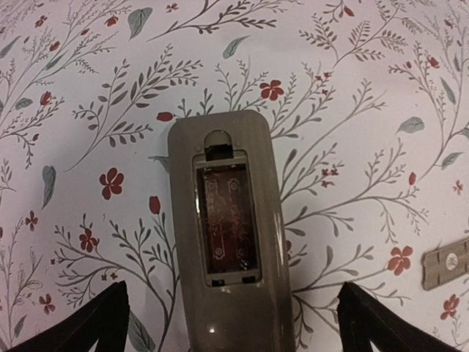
Depth-wise, along the approach, the remote control at [229, 220] lies in front of the fingers by 2.3 centimeters.
I need to move sideways to line up with the remote control at [229, 220], and the move is 0.2 centimeters left.
For the jaws to point directly at the remote control at [229, 220], the camera frame direction is up.
